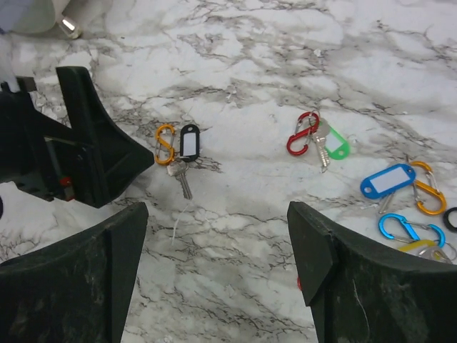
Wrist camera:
the blue tag near (x=388, y=180) width across: 2 cm.
farther target (the green tag near (x=335, y=147), the blue carabiner near (x=406, y=228)): The green tag.
distance from camera to the yellow tag near (x=417, y=246): 23 cm.
the blue tag near (x=388, y=180) longest visible dimension: 5 cm.
depth reading for the red carabiner near (x=303, y=133): 29 cm.
farther of the blue tag near (x=388, y=180) and the metal key: The metal key.
the red carabiner near (x=303, y=133) → the green tag near (x=335, y=147) length: 4 cm.
